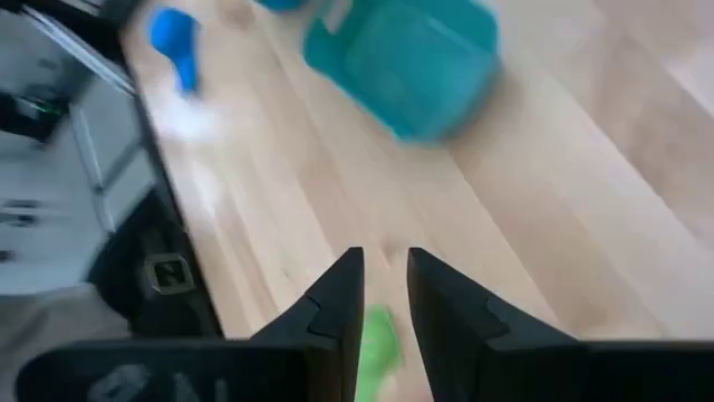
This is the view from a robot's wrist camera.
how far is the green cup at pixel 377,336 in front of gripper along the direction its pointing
0.15 meters
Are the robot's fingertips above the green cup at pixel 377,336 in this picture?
yes
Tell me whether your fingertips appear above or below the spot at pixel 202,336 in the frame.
above
